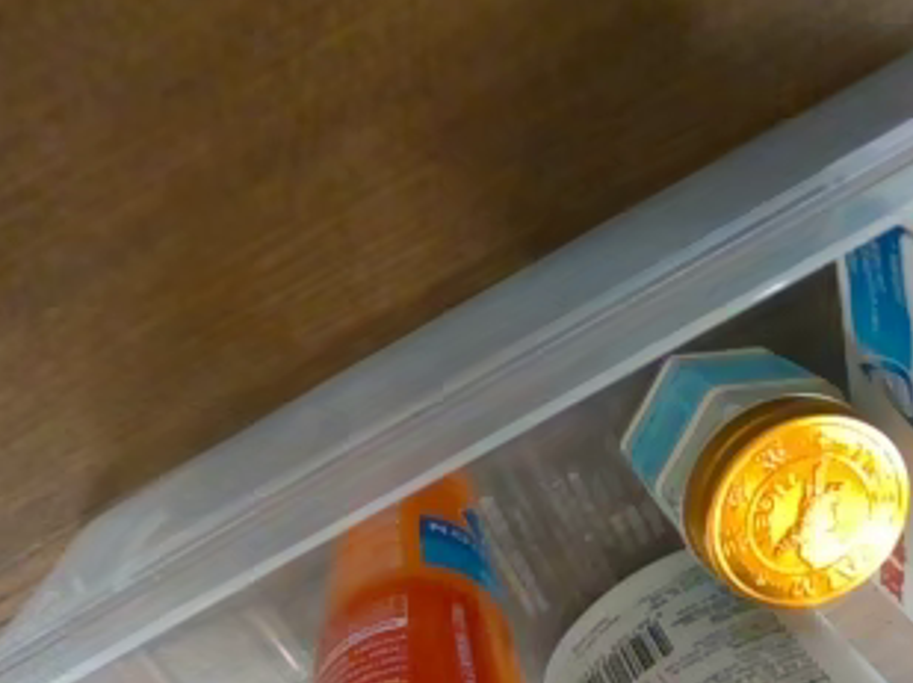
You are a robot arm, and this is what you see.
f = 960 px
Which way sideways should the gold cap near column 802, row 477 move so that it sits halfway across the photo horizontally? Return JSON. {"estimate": "left"}
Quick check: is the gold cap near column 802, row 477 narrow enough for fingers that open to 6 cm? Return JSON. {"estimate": true}
